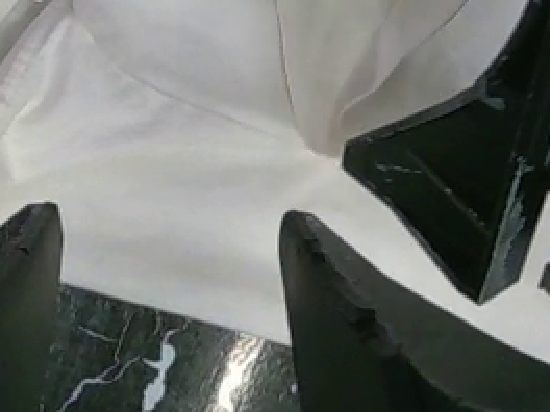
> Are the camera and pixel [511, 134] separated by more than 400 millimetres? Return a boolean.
False
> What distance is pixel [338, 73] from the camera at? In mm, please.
322
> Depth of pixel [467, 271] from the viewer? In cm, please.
25.9
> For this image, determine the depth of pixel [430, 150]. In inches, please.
10.4
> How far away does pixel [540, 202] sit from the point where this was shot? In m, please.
0.243
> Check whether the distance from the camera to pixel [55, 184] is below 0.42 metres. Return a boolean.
True
